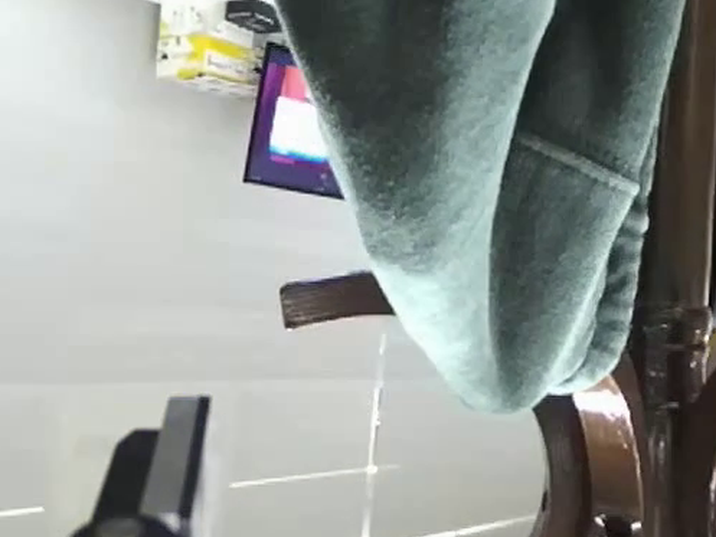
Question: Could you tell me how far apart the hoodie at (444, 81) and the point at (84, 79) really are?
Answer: The estimated distance from the point at (84, 79) to the hoodie at (444, 81) is 2.08 m.

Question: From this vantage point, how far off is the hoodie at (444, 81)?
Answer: The range from the camera to the hoodie at (444, 81) is 0.21 m.

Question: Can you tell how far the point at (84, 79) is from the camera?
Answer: As far as I can tell, the point at (84, 79) is 2.17 m from the camera.

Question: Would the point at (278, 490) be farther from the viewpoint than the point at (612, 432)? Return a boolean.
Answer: True

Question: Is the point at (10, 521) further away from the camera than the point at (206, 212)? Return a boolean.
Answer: False

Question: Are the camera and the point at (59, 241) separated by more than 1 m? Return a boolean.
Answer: True

